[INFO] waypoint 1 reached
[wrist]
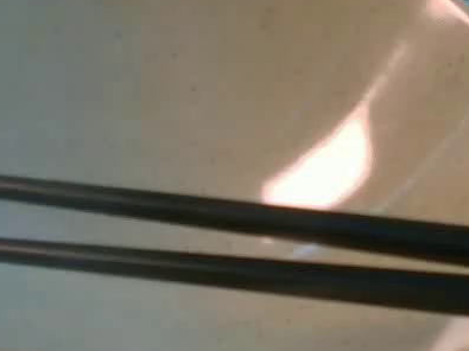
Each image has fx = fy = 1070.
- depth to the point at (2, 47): 27.3cm
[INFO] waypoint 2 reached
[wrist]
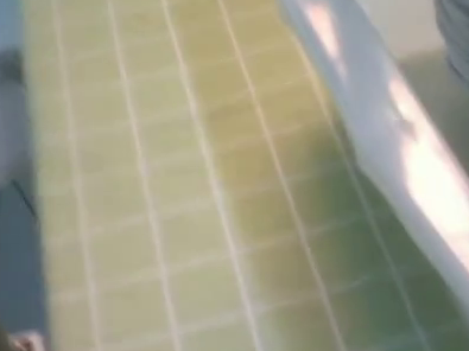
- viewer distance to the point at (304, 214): 60.1cm
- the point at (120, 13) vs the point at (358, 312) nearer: The point at (358, 312)
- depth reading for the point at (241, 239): 59.6cm
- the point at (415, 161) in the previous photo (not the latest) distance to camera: 24.8cm
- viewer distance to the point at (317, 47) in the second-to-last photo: 26.3cm
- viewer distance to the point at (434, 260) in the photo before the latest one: 19.1cm
